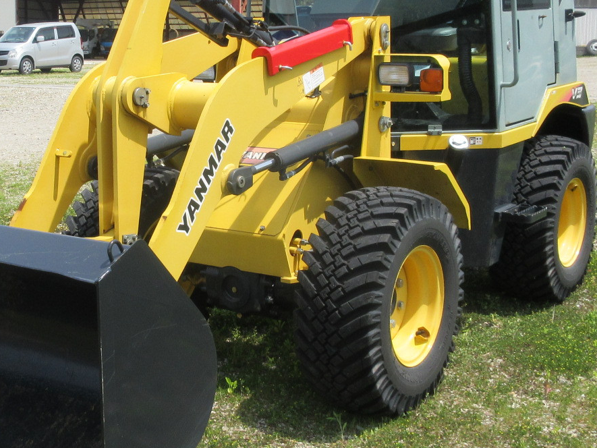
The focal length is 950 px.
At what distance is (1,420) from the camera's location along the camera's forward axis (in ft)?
11.3

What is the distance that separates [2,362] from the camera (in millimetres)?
3623

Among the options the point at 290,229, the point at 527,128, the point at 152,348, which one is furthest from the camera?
the point at 527,128

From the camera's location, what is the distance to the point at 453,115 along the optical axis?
5.17m

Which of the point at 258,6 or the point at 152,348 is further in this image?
the point at 258,6

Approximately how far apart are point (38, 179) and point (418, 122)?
2.11 m

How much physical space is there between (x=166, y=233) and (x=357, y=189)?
1.33 metres

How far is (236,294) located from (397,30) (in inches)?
67.1

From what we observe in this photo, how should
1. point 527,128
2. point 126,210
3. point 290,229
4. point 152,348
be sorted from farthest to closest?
point 527,128 > point 290,229 > point 126,210 > point 152,348

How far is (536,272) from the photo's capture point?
576 cm

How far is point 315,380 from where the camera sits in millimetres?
4222

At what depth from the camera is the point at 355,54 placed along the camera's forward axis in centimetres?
467

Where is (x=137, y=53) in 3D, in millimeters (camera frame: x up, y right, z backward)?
(696, -658, -3828)

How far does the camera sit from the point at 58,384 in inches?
138

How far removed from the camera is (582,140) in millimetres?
6515

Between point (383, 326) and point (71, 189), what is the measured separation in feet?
4.73

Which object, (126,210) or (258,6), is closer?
(126,210)

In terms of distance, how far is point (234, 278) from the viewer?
446 cm

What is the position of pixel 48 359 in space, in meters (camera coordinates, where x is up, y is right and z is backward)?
(-0.51, -0.94, -3.54)

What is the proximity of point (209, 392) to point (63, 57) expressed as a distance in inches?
1021

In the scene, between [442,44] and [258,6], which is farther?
[258,6]

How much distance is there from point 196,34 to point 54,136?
853mm

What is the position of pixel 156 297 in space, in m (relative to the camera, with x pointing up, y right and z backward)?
(-0.23, -0.45, -2.99)
